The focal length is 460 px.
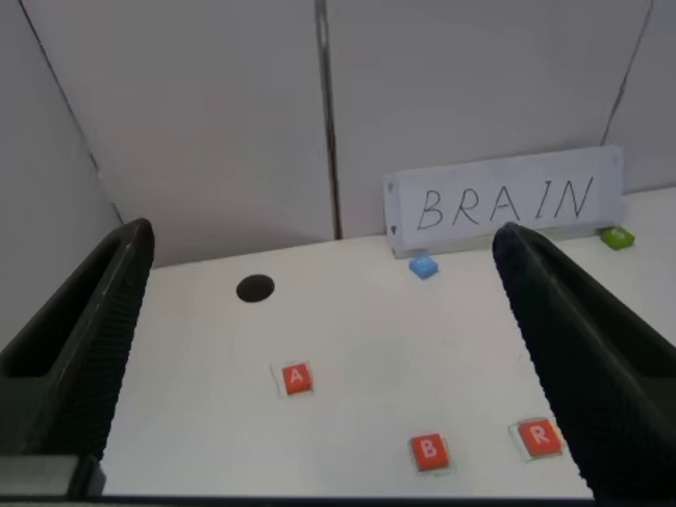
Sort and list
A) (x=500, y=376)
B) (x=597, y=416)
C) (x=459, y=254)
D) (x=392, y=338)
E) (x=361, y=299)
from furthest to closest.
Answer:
(x=459, y=254)
(x=361, y=299)
(x=392, y=338)
(x=500, y=376)
(x=597, y=416)

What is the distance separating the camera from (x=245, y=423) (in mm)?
527

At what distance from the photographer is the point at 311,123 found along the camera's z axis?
2.048 ft

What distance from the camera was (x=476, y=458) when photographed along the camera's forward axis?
493 mm

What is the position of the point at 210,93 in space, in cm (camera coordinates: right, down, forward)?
(-16.8, -21.0, 58.1)

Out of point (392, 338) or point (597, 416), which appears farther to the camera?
point (392, 338)

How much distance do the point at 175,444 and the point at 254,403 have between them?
0.334 feet

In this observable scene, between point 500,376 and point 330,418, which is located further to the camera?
point 500,376

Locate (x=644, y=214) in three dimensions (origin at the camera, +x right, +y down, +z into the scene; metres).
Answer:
(0.474, -0.061, 0.765)

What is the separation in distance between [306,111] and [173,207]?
0.27 meters

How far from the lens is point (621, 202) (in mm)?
792

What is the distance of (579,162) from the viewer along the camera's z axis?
2.329 ft

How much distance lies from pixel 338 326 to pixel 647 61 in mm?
543

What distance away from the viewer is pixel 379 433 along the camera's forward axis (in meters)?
0.52

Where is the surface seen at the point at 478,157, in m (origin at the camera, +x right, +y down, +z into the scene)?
(0.205, -0.143, 0.700)

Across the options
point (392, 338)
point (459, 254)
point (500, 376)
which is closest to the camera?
point (500, 376)

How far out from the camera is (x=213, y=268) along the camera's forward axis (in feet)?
2.38

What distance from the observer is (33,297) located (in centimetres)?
53.3

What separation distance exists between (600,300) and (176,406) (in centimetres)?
54.2

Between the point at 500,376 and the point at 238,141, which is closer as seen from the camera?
the point at 500,376

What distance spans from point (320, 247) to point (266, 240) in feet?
0.30

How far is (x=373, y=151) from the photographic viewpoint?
26.23 inches

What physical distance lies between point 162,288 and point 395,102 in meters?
0.45
